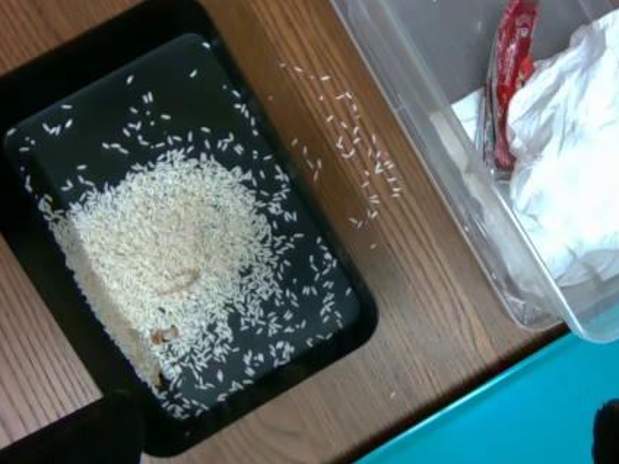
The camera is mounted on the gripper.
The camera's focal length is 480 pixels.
**What's the actual width across the black tray at (x=156, y=43), in centimetres?**
approx. 19.6 cm

**How long is the black tray at (x=156, y=43), measured along its longest visible side, in centimetres?**
approx. 28.6 cm

